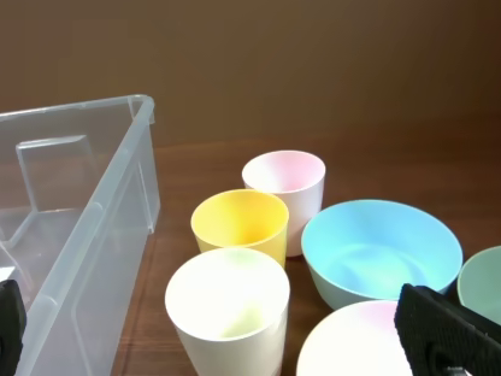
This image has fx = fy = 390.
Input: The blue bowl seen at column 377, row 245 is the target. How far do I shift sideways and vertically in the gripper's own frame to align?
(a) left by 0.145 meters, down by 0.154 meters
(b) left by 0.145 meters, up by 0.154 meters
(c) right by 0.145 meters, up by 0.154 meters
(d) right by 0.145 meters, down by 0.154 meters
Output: d
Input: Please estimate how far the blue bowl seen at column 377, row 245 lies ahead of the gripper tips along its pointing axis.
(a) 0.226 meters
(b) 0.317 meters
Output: a
